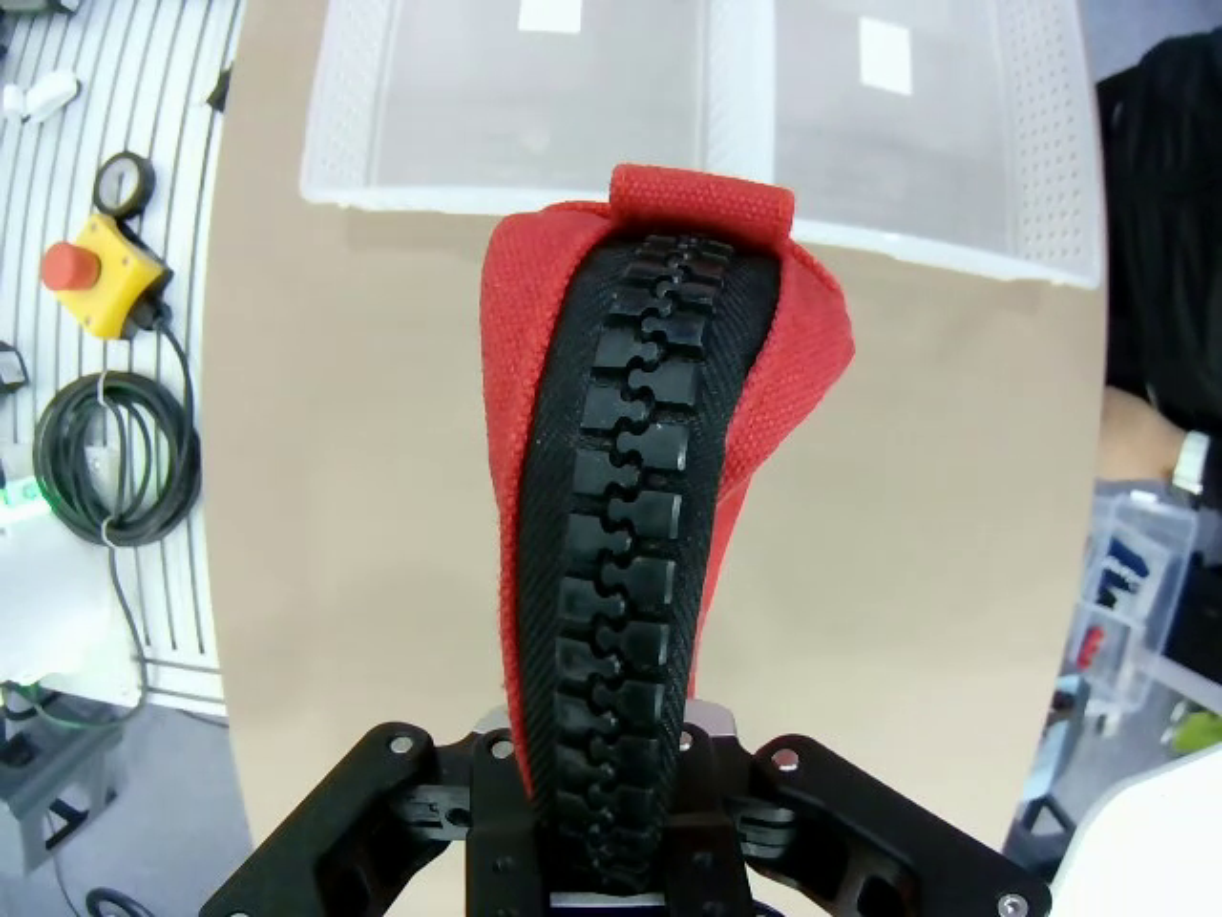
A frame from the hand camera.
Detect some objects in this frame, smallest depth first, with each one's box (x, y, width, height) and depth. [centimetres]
- black fabric: [516, 237, 263, 584], 8.3 cm
- black fabric: [1098, 29, 124, 405], 36.3 cm
- clear plastic box: [300, 0, 802, 287], 37.0 cm
- black pressure gauge: [94, 151, 61, 69], 44.1 cm
- coiled black cable: [23, 321, 179, 407], 48.6 cm
- clear plastic box: [1065, 491, 132, 222], 137.3 cm

